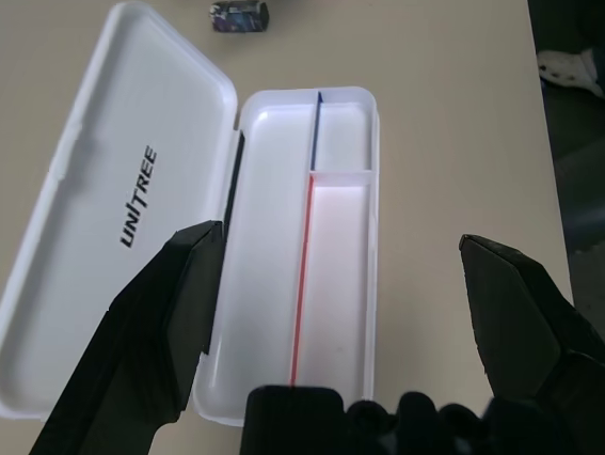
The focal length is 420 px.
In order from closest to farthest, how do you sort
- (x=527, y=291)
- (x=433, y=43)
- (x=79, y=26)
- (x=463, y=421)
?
1. (x=463, y=421)
2. (x=527, y=291)
3. (x=433, y=43)
4. (x=79, y=26)

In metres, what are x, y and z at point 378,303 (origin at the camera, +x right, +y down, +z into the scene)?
(0.040, 0.040, 0.220)

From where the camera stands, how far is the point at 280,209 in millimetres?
249

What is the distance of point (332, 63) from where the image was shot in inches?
11.61

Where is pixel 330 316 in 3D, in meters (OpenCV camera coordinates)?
(0.014, 0.046, 0.219)

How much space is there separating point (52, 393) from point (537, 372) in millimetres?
166

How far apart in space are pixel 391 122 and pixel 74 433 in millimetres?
242

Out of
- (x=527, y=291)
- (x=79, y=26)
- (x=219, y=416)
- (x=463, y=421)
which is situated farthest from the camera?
(x=79, y=26)

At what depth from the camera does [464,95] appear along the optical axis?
10.34 inches

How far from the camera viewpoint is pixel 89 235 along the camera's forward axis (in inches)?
7.28

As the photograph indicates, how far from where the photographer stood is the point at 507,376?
90 mm

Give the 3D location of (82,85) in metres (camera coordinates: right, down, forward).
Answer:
(-0.098, -0.063, 0.191)

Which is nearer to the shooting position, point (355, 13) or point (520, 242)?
point (520, 242)

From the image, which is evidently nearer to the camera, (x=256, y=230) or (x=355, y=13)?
(x=256, y=230)

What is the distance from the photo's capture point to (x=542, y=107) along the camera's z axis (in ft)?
0.815

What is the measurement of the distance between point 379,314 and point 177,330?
147mm

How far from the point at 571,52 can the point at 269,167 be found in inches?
46.97

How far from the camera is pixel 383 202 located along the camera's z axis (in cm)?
24.4

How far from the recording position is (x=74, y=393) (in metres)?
0.069

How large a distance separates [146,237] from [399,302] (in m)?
0.132

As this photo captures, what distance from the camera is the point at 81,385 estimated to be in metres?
0.071

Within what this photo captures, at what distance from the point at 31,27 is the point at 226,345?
345mm

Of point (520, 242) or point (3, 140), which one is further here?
point (3, 140)
